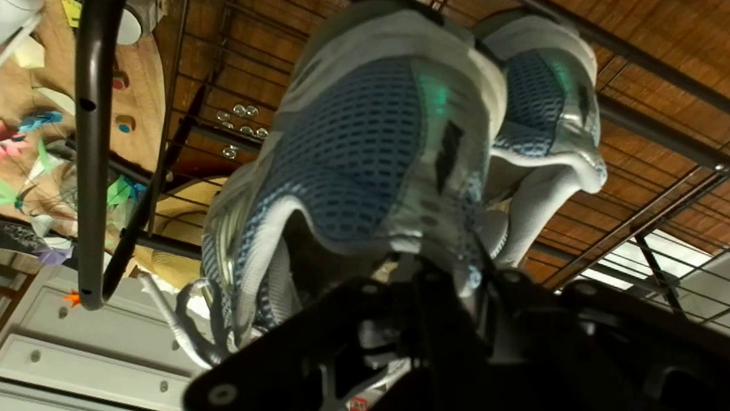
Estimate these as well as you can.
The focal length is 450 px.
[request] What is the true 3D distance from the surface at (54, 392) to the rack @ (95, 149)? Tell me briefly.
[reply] The 3D distance between the surface at (54, 392) and the rack @ (95, 149) comes to 182 cm.
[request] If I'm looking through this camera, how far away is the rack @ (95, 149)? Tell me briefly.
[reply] The estimated depth of the rack @ (95, 149) from the camera is 22 cm.
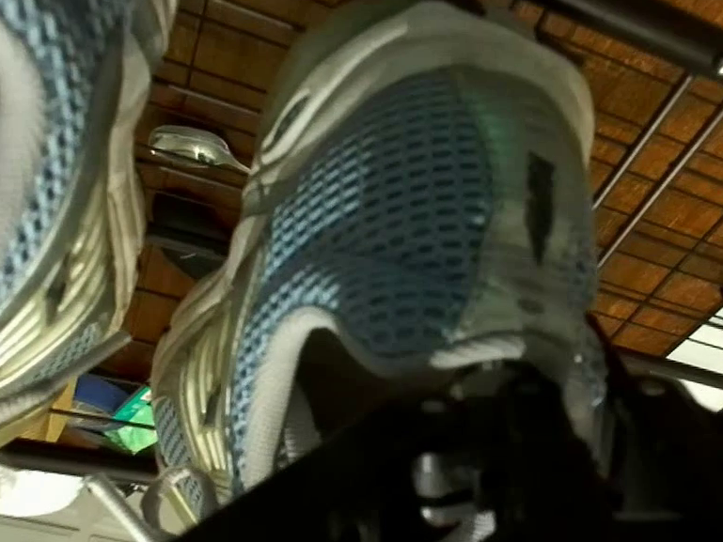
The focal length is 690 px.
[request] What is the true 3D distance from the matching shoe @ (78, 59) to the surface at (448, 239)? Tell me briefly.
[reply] The 3D distance between the matching shoe @ (78, 59) and the surface at (448, 239) comes to 7 cm.
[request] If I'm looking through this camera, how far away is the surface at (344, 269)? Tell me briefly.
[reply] The estimated depth of the surface at (344, 269) from the camera is 14 cm.
